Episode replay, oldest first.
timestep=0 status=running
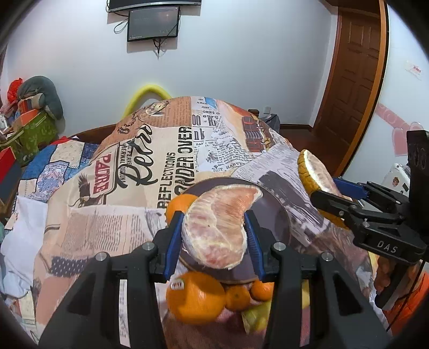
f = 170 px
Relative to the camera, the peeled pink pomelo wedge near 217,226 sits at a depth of 9.8 centimeters.
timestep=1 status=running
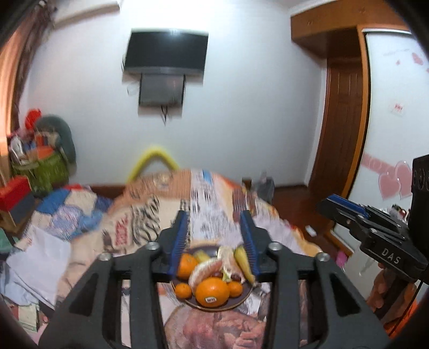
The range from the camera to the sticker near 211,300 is 23.4 centimeters.
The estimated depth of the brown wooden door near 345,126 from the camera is 152.3 centimeters.
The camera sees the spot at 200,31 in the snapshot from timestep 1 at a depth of 115.8 centimeters.
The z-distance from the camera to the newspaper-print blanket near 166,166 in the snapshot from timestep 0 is 38.2 centimeters.
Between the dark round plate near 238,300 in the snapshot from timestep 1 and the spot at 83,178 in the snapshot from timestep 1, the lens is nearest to the dark round plate near 238,300 in the snapshot from timestep 1.
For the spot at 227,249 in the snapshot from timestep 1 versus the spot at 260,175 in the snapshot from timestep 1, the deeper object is the spot at 260,175 in the snapshot from timestep 1.
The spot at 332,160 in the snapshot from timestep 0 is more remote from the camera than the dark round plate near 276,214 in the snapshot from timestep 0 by 136.8 centimeters.
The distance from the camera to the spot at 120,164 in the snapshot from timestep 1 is 142.3 centimeters.
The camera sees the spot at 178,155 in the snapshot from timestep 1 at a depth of 158.5 centimeters.
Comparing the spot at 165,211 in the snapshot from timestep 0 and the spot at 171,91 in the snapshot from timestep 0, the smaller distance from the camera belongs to the spot at 165,211 in the snapshot from timestep 0.
